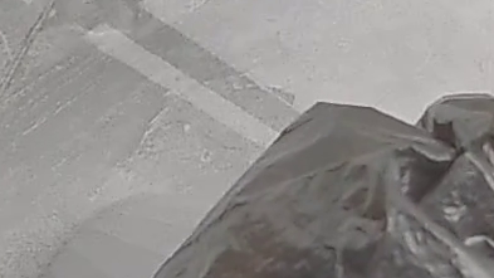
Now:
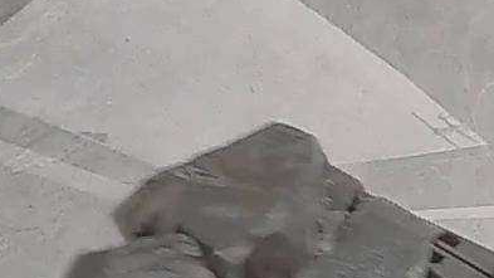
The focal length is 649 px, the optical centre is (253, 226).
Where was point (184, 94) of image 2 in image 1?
[414, 55]
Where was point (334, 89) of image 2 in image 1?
out of view
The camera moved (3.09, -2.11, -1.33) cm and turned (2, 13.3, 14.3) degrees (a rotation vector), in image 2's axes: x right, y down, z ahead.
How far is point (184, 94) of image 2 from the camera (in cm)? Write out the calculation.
Same point in image 1: (414, 55)
Lens distortion: too large to triangulate
Estimated depth ≈ 50.0 cm
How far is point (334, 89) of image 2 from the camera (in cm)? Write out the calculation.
Same point in image 1: out of view, so can't triangulate
Estimated depth ≈ 63.0 cm
